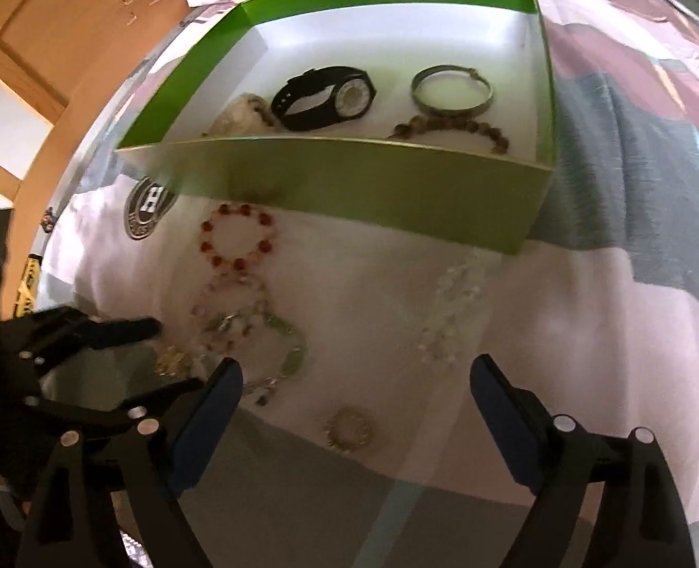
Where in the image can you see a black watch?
(323, 95)

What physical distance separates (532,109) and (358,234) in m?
0.149

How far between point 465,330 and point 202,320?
158mm

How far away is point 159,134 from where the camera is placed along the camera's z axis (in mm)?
211

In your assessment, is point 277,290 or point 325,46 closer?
point 277,290

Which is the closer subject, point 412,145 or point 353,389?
point 412,145

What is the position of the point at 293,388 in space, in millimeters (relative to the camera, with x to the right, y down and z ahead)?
(-30, 55, 160)

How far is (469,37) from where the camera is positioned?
7.74 inches

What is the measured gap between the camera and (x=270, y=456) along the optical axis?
0.497ft

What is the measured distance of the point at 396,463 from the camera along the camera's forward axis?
0.133m

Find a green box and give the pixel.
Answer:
[362, 180]

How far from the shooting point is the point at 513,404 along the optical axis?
0.077 meters

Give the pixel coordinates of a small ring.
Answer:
(349,429)

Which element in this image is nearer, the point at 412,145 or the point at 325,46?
the point at 412,145

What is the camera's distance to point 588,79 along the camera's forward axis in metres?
0.148

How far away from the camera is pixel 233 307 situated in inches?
7.33

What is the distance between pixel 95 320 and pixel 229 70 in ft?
0.843

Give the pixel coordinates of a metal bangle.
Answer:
[452,88]

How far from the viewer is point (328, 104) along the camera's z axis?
7.18 inches

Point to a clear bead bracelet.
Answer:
(447,310)

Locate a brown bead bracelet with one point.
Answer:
(458, 123)

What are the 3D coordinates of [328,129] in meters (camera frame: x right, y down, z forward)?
(-0.016, -0.110, 0.207)

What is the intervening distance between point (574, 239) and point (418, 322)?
9.6 cm
